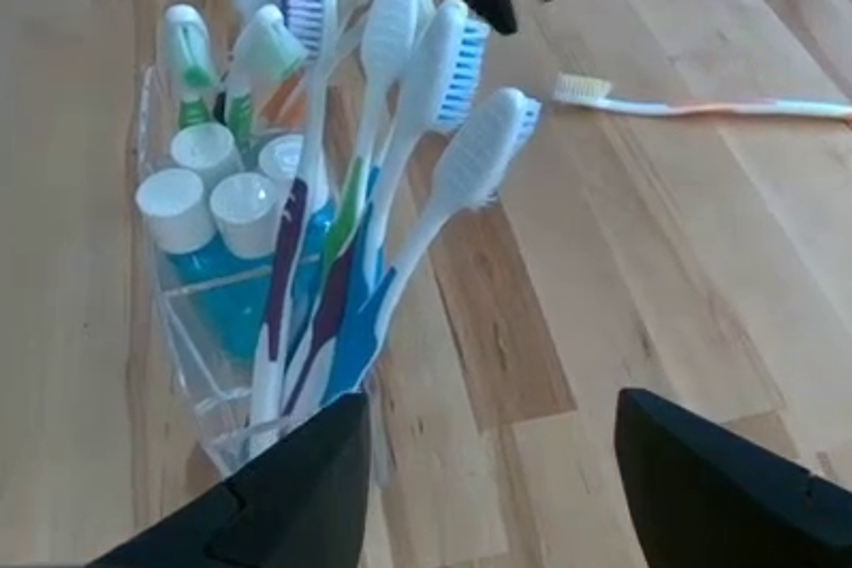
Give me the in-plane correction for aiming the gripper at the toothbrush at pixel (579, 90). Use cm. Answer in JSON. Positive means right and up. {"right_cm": 7.1, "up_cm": 2.7}
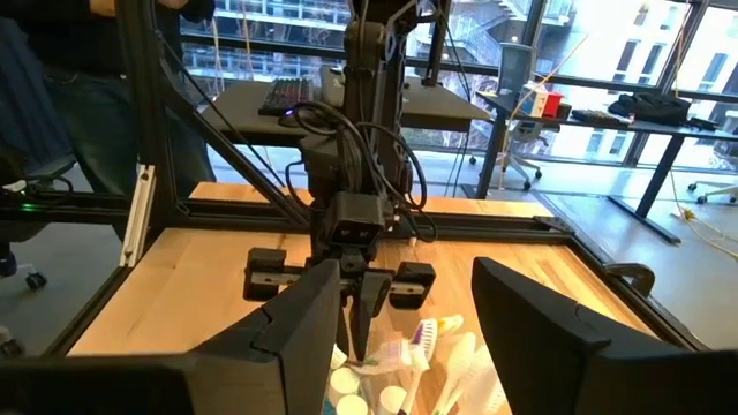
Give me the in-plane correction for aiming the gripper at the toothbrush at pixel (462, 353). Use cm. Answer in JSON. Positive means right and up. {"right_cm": 4.4, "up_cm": -11.4}
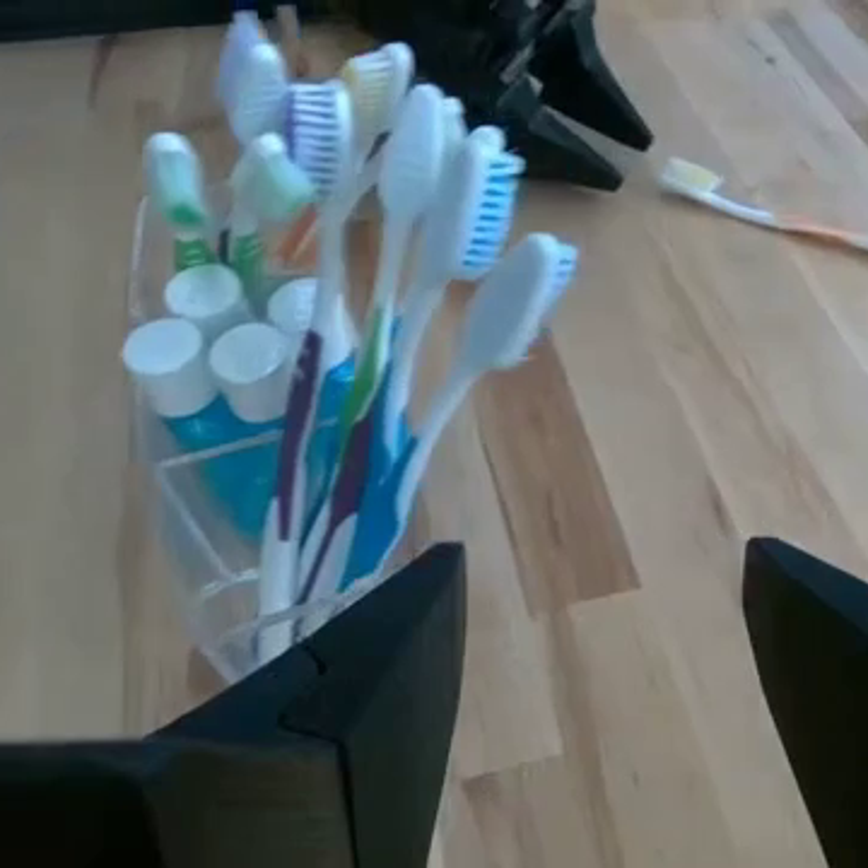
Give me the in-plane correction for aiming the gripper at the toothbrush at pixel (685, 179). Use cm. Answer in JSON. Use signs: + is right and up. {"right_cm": 6.7, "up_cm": 3.6}
